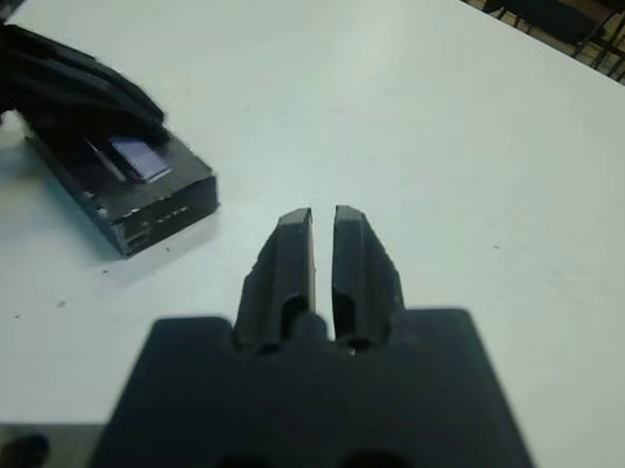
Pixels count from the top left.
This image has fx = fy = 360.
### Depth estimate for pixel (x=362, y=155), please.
262 millimeters

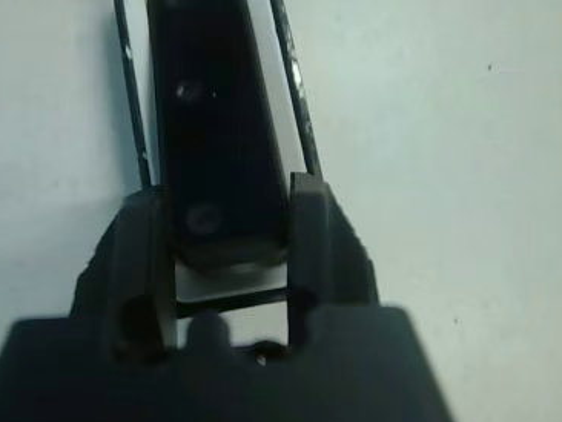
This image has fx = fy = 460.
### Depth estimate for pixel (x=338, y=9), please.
165 millimeters

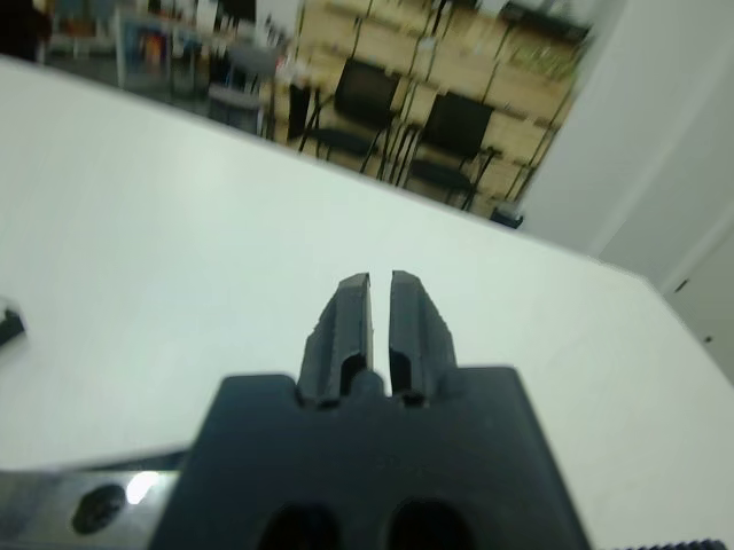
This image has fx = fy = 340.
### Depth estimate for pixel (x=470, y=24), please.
2429 millimeters

